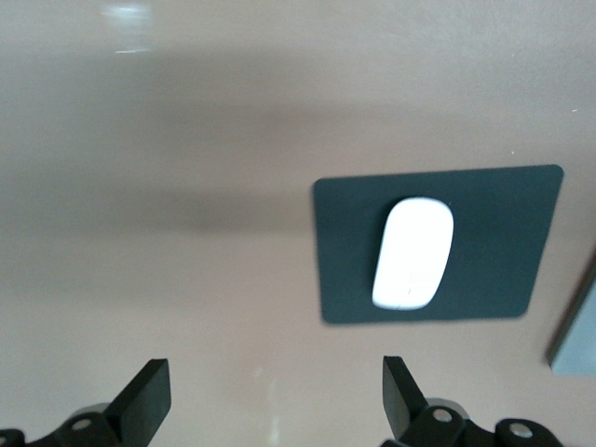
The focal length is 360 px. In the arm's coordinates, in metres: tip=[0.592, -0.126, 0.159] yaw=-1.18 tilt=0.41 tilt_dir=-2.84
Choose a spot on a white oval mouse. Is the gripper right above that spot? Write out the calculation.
White oval mouse: pixel (419, 227)
Spot straight below the gripper: (296, 206)
Gap right in the picture ≈ 0.102 m
Gap up in the picture ≈ -0.010 m
Picture right, in the arm's axes = (cos(yaw), sin(yaw)) = (cos(-1.18), sin(-1.18)) = (0.381, -0.925)
Picture up, in the arm's axes = (-sin(yaw), cos(yaw)) = (0.925, 0.381)
Move = gap right * picture right + gap up * picture up = 0.102 * (0.381, -0.925) + (-0.010) * (0.925, 0.381) = (0.030, -0.098) m
New position = tip + move = (0.592, -0.126) + (0.030, -0.098) = (0.622, -0.224) m
Distance to move = sqrt(0.030^2 + (-0.098)^2) = 0.102 m
Lined up (within 0.02 m)? 0.102 >= 0.02, so no
